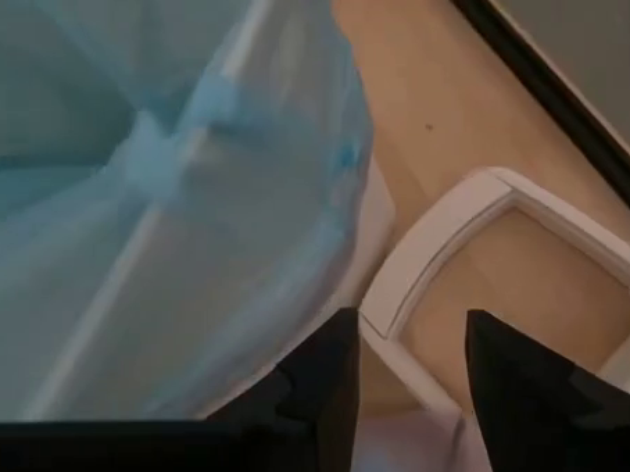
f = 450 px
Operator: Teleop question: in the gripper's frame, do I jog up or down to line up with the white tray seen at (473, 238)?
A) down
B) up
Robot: A
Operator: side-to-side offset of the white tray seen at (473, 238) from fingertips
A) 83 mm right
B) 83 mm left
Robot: A
